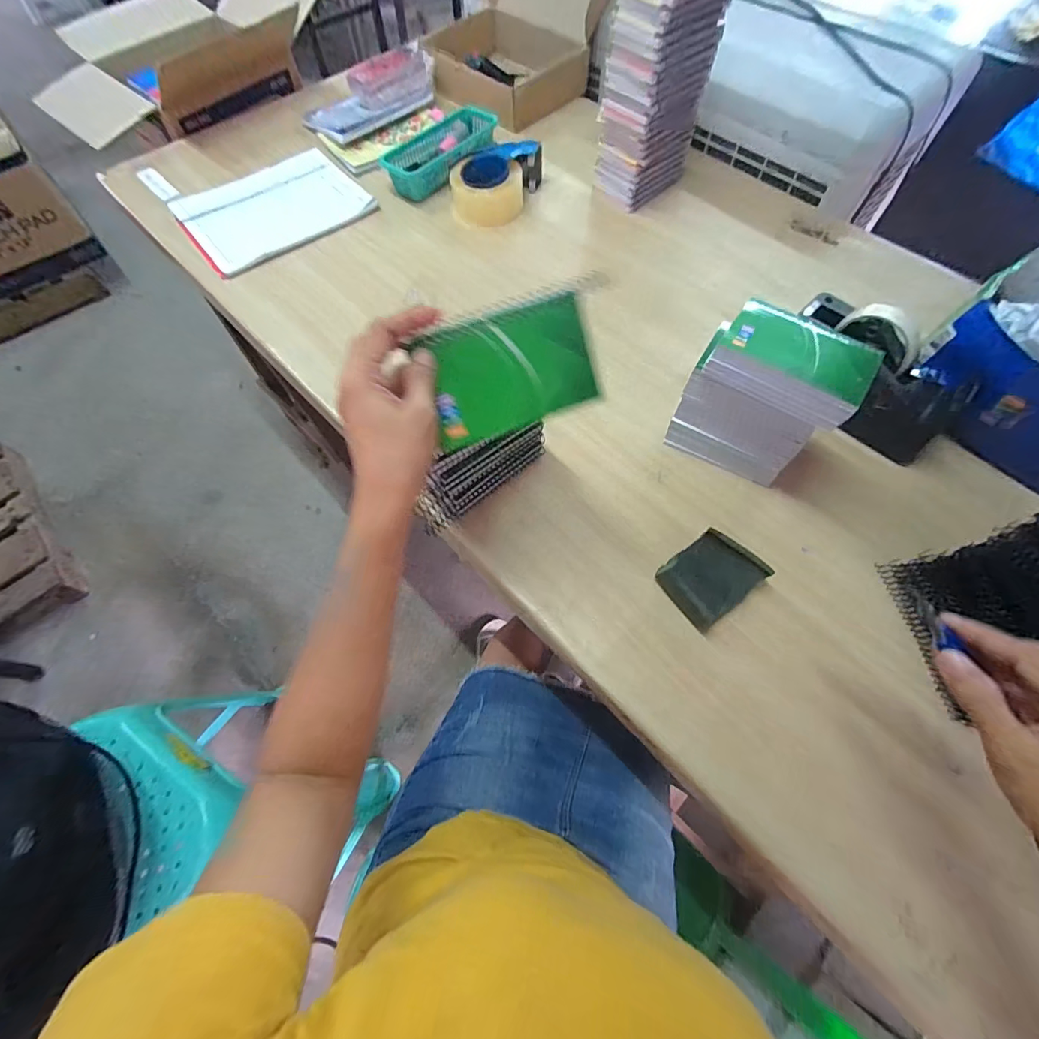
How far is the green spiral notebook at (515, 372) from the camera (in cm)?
32.8
